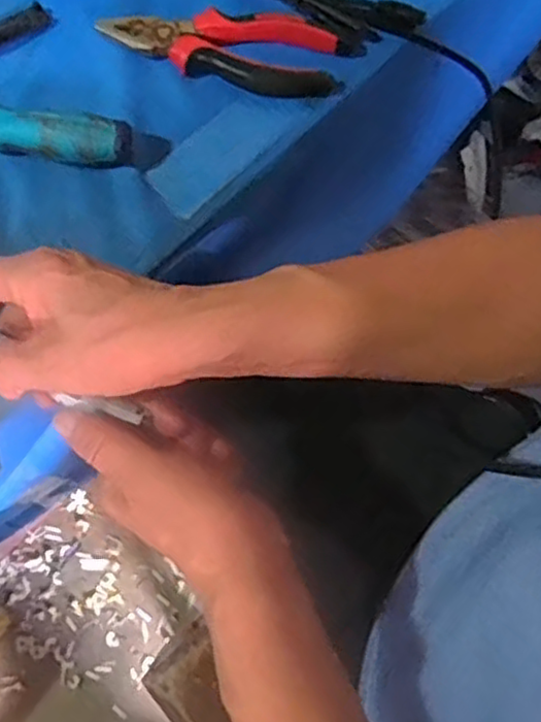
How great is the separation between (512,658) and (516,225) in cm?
20.6

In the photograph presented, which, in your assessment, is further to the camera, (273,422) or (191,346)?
(273,422)

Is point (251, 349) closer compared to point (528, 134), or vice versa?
point (251, 349)

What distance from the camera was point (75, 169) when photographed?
16.60 inches

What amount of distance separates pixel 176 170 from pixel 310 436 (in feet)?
0.653

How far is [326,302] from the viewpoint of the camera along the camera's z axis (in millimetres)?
323

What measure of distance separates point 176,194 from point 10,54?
0.508 feet

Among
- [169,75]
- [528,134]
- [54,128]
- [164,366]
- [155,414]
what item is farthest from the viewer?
[528,134]

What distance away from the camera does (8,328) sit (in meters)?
0.362

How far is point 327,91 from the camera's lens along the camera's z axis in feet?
1.475

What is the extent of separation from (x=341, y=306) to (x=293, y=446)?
181 millimetres

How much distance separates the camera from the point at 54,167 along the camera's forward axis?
1.389 ft

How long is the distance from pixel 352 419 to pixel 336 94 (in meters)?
0.217

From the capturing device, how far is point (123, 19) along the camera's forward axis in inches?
17.38

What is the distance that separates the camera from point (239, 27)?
1.454 ft

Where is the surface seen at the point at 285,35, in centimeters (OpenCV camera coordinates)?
(1.0, -21.6, 44.7)

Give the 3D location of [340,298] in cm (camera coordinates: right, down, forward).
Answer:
(3.2, -2.9, 32.3)

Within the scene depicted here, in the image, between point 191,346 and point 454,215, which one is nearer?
point 191,346

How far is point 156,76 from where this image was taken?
1.455 ft

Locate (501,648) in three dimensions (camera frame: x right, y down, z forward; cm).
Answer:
(11.1, 13.7, 35.5)

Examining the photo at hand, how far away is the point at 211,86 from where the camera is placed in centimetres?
43.9

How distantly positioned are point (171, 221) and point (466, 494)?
24.0 cm

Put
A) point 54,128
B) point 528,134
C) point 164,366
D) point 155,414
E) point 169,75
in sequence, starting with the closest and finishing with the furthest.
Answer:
point 164,366 → point 155,414 → point 54,128 → point 169,75 → point 528,134
